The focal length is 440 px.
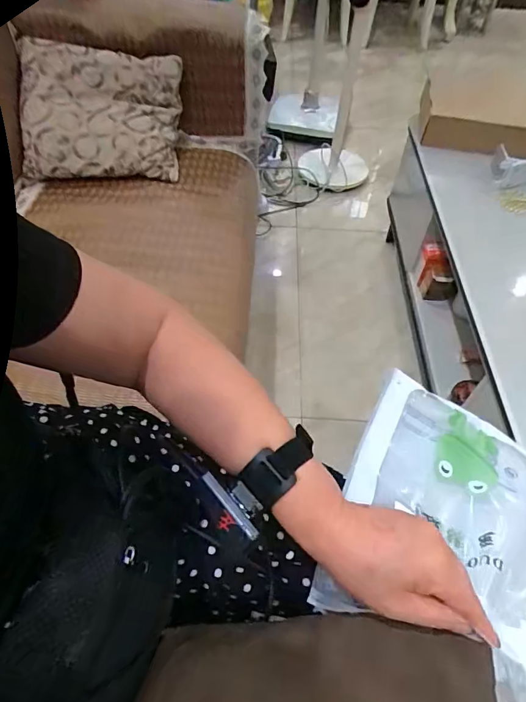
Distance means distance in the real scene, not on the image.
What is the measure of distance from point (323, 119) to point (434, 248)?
3.958 ft

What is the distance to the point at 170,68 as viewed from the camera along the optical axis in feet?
3.46

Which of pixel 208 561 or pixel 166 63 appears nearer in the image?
pixel 208 561

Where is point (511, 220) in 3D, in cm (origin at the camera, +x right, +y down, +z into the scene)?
(61.9, -32.5, 109.5)

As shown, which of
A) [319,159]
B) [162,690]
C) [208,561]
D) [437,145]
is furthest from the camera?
[319,159]

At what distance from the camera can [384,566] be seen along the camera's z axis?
0.30 meters

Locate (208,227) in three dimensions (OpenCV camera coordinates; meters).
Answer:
(-0.119, -0.268, 0.953)

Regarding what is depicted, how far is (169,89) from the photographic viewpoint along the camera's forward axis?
105.8cm

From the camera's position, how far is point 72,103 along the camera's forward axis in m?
1.02

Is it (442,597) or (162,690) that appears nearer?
(442,597)

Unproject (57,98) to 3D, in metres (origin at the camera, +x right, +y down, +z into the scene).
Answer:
(-0.469, -0.576, 1.002)

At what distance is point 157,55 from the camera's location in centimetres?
105.8

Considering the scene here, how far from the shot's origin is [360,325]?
1.52m

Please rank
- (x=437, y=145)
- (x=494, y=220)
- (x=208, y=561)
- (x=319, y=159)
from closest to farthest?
(x=208, y=561) < (x=494, y=220) < (x=437, y=145) < (x=319, y=159)

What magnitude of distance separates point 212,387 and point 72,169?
0.91 meters

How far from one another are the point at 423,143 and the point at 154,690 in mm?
1355

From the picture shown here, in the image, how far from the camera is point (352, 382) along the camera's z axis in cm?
117.6

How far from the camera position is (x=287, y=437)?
355 millimetres

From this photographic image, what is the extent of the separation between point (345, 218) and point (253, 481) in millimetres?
1483

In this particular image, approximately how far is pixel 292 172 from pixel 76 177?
3.100 feet

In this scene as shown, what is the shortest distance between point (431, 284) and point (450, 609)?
0.95 m

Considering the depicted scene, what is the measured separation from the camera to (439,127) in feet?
3.92

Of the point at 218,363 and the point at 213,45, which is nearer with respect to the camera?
the point at 218,363
